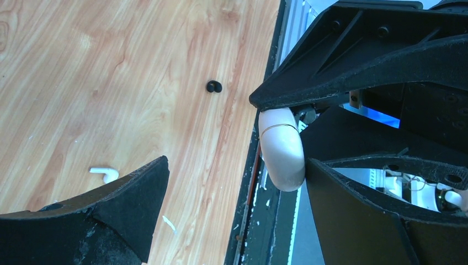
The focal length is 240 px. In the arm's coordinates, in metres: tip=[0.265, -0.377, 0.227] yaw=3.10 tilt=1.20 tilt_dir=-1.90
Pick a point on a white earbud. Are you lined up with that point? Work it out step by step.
White earbud: pixel (280, 138)
Going straight down, the gripper lands at: (141, 174)
Error right in the picture ≈ 0.003 m
Error up in the picture ≈ 0.010 m
Picture right, in the arm's axes = (cos(yaw), sin(yaw)) = (cos(3.10), sin(3.10)) = (-0.999, 0.042)
Picture up, in the arm's axes = (-sin(yaw), cos(yaw)) = (-0.042, -0.999)
Move = error right * picture right + error up * picture up = 0.003 * (-0.999, 0.042) + 0.010 * (-0.042, -0.999) = (-0.003, -0.010) m
Goal = tip + move = (0.265, -0.377) + (-0.003, -0.010) = (0.262, -0.387) m
Length of the move = sqrt((-0.003)^2 + (-0.010)^2) = 0.010 m
Lined up (within 0.02 m)? 0.010 < 0.02, so yes
